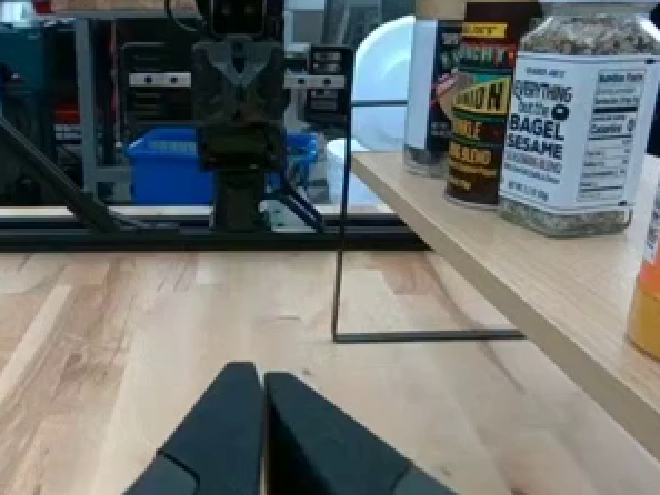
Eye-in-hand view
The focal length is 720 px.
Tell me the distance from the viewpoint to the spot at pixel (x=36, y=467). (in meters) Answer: around 0.379 meters
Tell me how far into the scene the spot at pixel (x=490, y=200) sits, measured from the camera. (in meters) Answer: around 0.372 meters
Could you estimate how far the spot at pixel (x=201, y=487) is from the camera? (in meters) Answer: around 0.066 meters
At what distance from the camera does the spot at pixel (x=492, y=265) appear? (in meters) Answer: around 0.294 meters
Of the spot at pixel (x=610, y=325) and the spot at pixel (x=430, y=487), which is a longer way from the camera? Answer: the spot at pixel (x=610, y=325)
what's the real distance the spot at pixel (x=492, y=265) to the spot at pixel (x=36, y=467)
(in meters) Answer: around 0.267 meters
